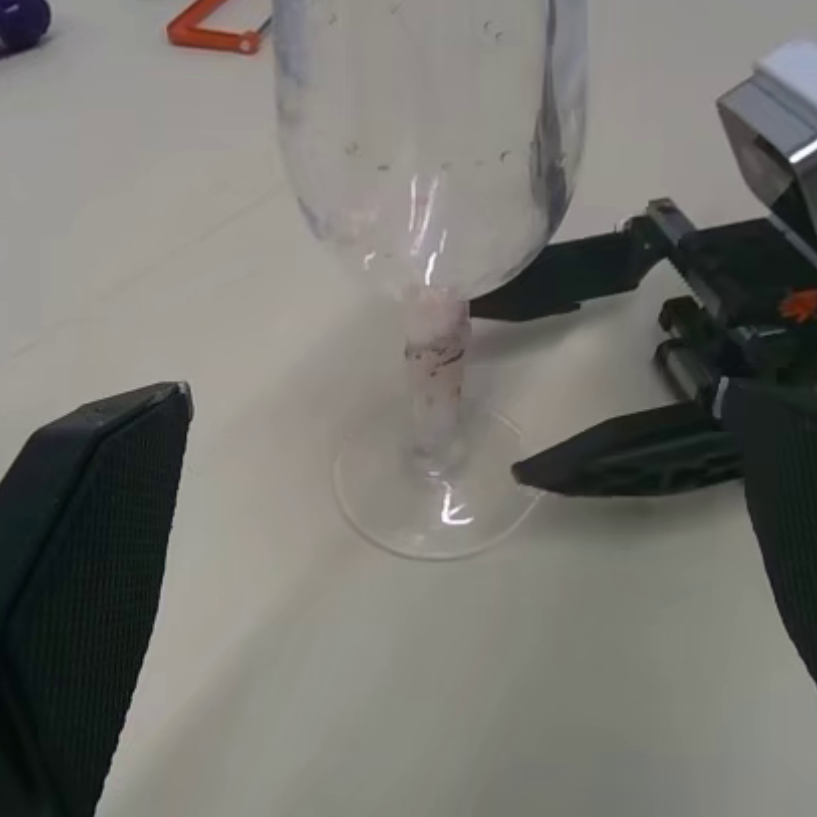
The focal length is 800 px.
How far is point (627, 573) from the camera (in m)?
0.227
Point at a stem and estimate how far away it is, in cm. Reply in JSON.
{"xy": [438, 326], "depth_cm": 20.9}
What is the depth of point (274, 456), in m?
0.267
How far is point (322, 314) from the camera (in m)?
0.320
